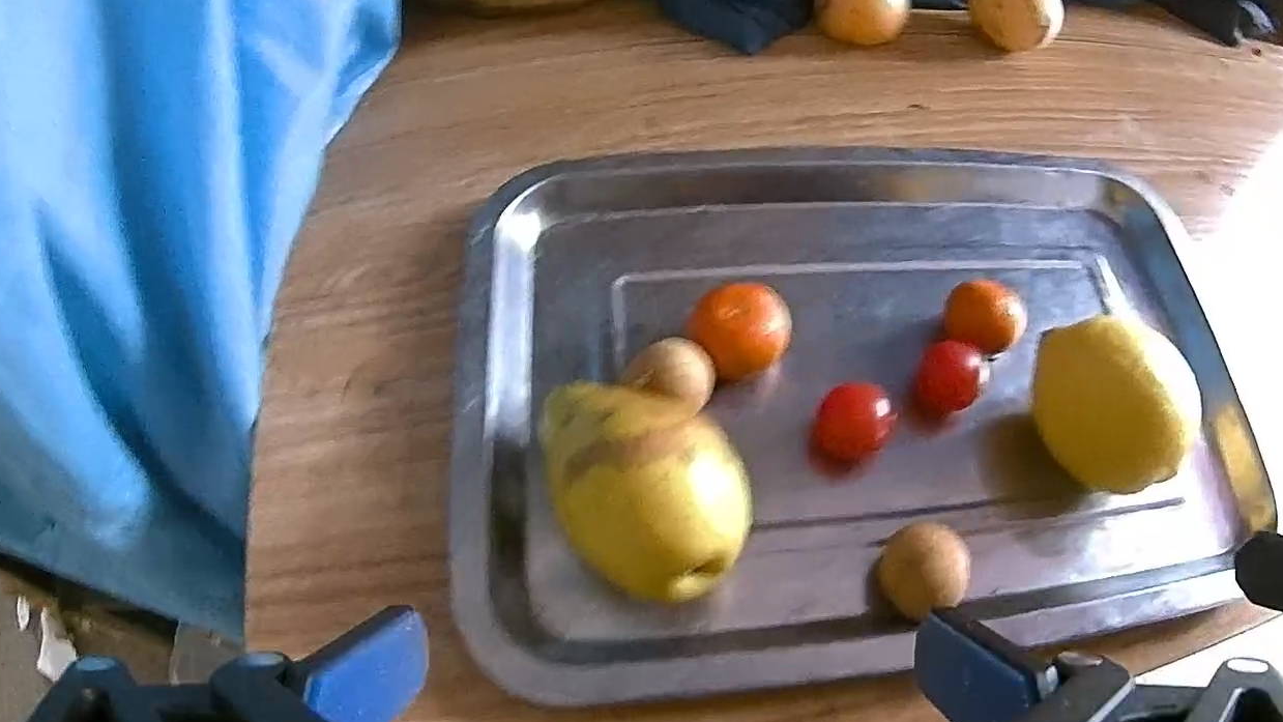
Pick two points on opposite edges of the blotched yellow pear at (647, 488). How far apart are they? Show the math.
Physical span ≈ 5.5 cm
Endpoints: (551, 505), (747, 472)
Span in pixels = √((747 - 551)² + (505 - 472)²) = 199 px
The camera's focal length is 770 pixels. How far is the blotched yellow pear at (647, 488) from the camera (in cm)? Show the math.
Depth = focal length × physical span / span in pixels = 770 × 5.5 / 199 = 21.3 cm
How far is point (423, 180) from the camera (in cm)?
31.5
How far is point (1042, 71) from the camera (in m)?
0.35
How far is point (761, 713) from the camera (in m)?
0.22
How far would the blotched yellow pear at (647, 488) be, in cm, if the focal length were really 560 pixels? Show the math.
Depth = focal length × physical span / span in pixels = 560 × 5.5 / 199 = 15.5 cm
